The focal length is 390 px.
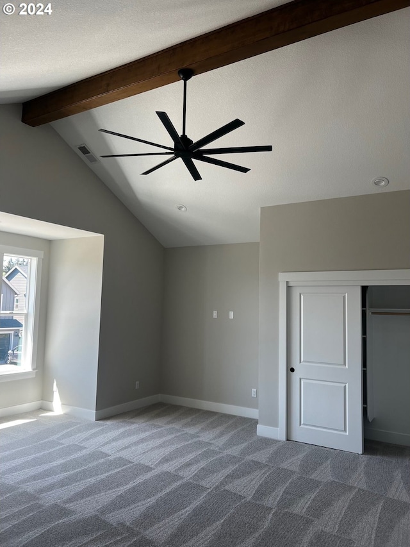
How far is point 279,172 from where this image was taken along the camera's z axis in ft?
14.6

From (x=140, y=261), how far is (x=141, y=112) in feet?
8.10

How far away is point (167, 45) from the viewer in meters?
3.24

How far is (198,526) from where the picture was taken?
2.79 meters

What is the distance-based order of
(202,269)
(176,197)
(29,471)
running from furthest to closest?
(202,269), (176,197), (29,471)

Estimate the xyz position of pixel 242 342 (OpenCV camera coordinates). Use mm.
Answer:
(550, 1016, 5777)

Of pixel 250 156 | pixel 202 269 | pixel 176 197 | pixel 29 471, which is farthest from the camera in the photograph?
pixel 202 269

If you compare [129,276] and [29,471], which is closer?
[29,471]

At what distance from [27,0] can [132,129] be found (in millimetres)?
2031

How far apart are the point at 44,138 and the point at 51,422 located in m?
3.56

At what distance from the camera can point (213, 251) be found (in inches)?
243

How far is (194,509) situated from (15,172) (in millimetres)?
3746

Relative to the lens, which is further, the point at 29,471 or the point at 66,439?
the point at 66,439

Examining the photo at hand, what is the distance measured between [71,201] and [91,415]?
2822mm

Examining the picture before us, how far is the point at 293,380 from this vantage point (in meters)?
4.73

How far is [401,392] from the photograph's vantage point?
4648 mm

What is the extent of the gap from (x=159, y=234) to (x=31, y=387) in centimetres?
295

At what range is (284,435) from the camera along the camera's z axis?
467 centimetres

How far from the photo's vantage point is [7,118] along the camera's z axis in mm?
4188

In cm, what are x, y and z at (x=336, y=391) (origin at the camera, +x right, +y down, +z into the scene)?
(149, 134, 448)

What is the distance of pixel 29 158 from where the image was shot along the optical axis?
4445mm

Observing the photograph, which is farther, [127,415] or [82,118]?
[127,415]

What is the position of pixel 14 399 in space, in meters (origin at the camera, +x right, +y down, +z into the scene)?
(-2.66, 1.75, 5.50)
